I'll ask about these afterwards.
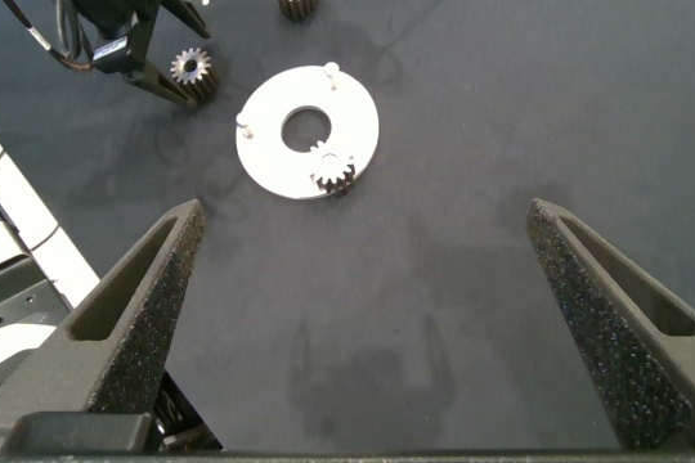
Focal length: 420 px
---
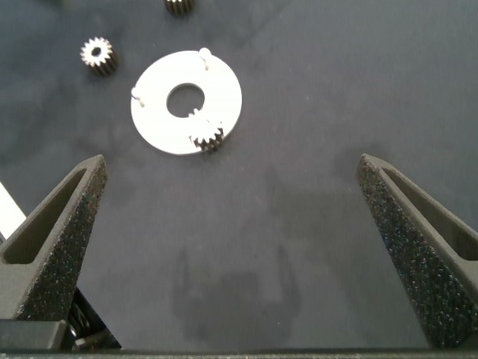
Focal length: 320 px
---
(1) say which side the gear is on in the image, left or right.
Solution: left
